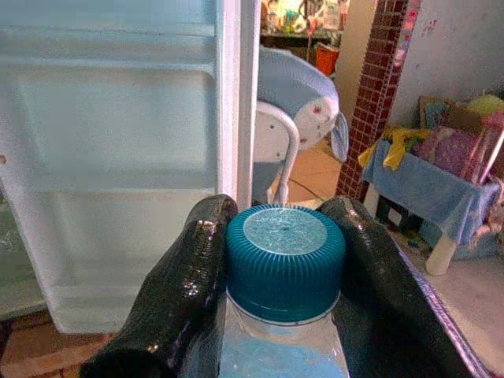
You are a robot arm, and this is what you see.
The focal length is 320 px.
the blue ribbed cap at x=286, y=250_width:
1.0 inches.
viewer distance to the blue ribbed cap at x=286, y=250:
2.8 inches.
